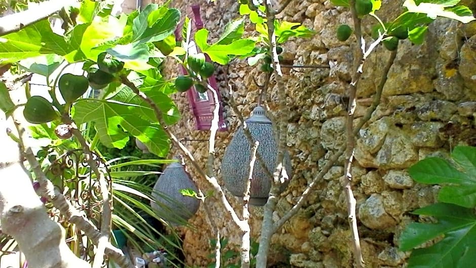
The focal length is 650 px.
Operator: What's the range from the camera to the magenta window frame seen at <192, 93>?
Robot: 425.5 cm.
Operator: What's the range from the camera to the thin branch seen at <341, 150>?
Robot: 186.9 cm.
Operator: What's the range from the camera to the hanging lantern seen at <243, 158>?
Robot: 254.5 cm.
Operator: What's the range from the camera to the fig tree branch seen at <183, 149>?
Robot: 164.1 cm.
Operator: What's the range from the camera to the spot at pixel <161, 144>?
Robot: 183.3 cm.
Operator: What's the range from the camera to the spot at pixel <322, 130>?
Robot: 268.3 cm.
